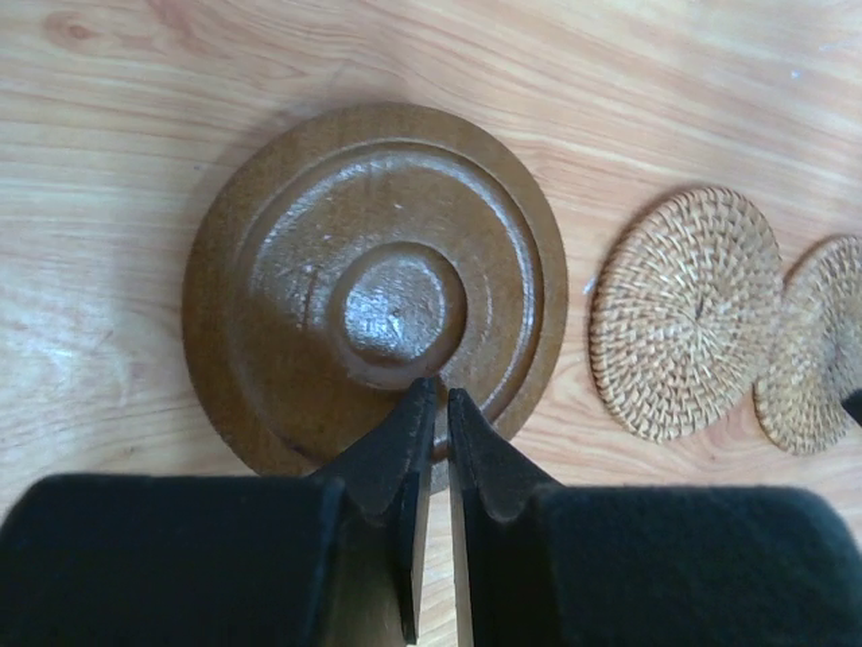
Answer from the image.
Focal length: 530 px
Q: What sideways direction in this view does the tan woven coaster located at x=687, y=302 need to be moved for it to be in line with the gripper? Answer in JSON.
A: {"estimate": "left"}
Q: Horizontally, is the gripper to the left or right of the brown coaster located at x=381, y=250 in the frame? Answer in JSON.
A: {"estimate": "right"}
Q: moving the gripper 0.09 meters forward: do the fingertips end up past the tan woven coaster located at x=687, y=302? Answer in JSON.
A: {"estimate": true}
